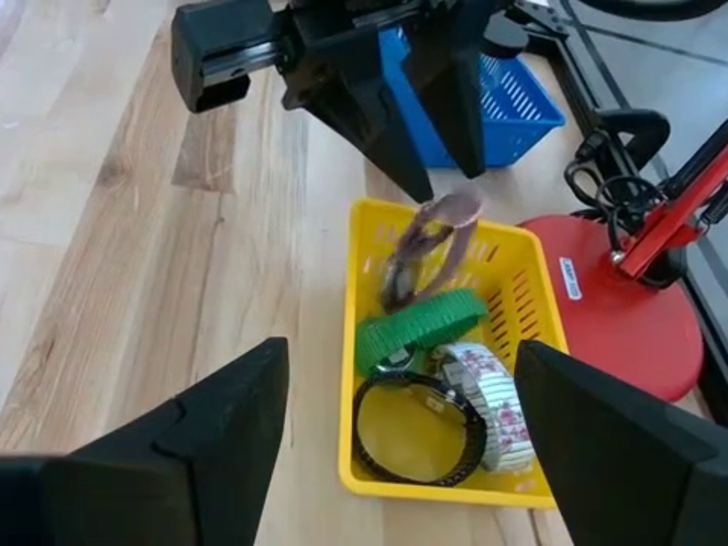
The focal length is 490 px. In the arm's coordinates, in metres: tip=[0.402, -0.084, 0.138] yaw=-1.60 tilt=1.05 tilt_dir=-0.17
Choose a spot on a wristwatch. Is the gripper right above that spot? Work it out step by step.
Wristwatch: at (487, 398)
Spot straight below the gripper: (296, 515)
Offset right in the image ≈ 0.082 m
Offset up in the image ≈ 0.048 m
Image right, in the arm's axes = (cos(yaw), sin(yaw)) = (cos(-1.60), sin(-1.60)) = (-0.029, -1.000)
Image up, in the arm's axes = (-sin(yaw), cos(yaw)) = (1.000, -0.029)
Move = offset right × image right + offset up × image up = 0.082 × (-0.029, -1.000) + 0.048 × (1.000, -0.029) = (0.046, -0.083) m
Target = tip + move = (0.402, -0.084) + (0.046, -0.083) = (0.448, -0.167) m
Length of the move = √(0.046² + (-0.083)²) = 0.095 m
Lined up (within 0.02 m)? 0.095 ≥ 0.02, so no
